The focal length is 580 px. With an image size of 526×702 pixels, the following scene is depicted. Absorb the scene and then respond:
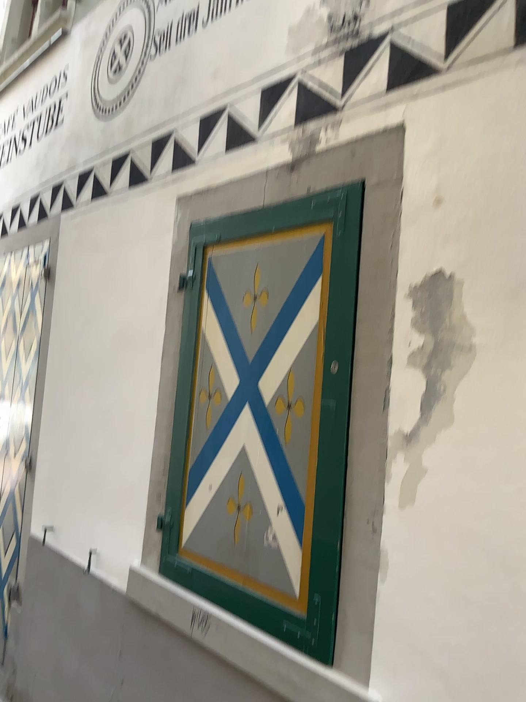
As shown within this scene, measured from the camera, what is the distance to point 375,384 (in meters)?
1.76

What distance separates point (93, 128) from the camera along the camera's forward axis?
11.7ft

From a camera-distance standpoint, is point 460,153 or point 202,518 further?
point 202,518

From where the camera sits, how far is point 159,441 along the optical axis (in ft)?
8.55

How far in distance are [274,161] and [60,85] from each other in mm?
2752

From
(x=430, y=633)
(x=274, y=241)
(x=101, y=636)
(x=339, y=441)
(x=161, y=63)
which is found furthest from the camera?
(x=161, y=63)

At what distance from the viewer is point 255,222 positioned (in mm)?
2285

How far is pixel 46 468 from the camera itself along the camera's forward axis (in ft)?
11.1

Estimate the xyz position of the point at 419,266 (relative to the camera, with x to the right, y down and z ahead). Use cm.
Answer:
(46, -23, 170)

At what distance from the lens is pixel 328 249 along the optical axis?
1966mm

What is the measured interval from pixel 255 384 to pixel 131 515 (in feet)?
3.27

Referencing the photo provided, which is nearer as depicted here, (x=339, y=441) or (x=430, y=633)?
(x=430, y=633)

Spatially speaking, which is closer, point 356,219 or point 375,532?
point 375,532

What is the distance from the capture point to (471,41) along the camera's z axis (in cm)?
165

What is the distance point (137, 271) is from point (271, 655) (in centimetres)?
181

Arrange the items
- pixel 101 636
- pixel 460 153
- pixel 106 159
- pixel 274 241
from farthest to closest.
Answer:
pixel 106 159 → pixel 101 636 → pixel 274 241 → pixel 460 153

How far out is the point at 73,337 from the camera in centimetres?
334

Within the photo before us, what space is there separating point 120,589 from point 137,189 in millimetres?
1927

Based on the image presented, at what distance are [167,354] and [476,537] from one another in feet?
5.17

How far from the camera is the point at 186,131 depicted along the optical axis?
2703 mm

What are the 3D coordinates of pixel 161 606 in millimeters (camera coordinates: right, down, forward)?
(-401, 1048, 2330)

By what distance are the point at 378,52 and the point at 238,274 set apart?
36.5 inches

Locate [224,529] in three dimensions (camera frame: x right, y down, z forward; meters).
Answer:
(-0.14, 0.69, 2.17)
